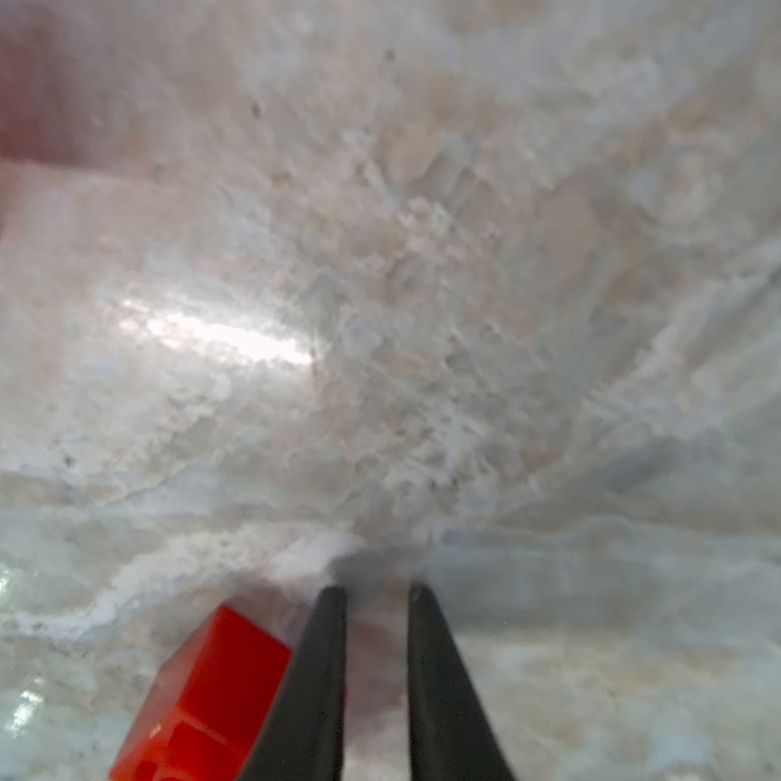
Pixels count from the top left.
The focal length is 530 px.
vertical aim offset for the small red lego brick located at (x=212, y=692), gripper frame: down by 1.0 centimeters
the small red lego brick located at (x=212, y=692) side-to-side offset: left by 3.2 centimeters
